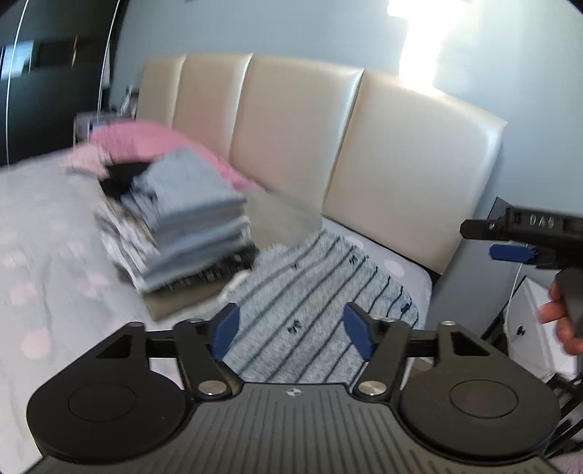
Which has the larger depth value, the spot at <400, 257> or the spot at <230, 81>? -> That would be the spot at <230, 81>.
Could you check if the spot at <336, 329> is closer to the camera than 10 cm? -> no
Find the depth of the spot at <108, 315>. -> That's 38.9 cm.
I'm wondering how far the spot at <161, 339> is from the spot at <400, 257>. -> Around 85.7 cm, point to point.
